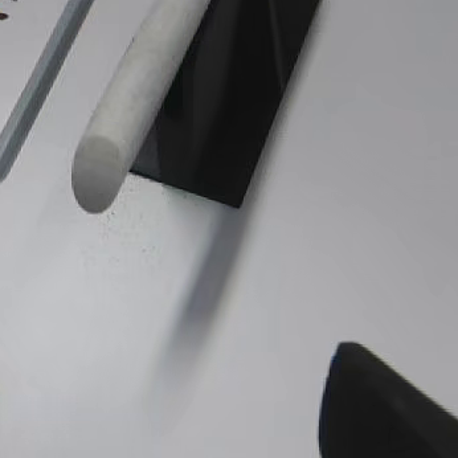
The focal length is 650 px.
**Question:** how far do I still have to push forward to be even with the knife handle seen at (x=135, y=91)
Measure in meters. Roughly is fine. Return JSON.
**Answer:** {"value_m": 0.13}

